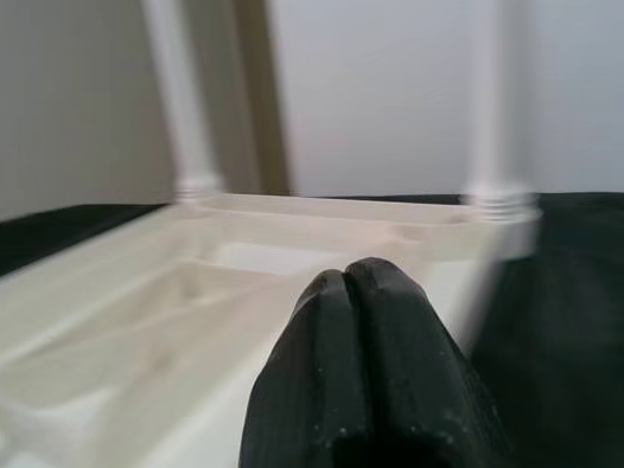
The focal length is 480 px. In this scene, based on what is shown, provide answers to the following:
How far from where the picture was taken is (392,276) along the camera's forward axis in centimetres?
8.2

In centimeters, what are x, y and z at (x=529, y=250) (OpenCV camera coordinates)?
(18.7, 1.4, 41.6)

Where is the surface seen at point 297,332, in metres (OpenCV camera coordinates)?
(-0.002, 0.015, 0.072)

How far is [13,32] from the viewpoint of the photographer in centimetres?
80.3

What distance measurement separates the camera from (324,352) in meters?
0.07

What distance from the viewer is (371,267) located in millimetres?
86

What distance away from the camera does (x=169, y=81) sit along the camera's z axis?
53.6 centimetres

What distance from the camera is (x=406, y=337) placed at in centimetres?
6.7

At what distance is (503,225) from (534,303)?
0.262ft

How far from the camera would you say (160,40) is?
52.4cm

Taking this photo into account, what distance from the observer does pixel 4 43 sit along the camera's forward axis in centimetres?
79.8

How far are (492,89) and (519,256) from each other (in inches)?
5.49

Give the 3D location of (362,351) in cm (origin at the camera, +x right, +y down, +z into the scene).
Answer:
(0.7, 1.6, 6.7)

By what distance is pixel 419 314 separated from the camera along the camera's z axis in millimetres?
71
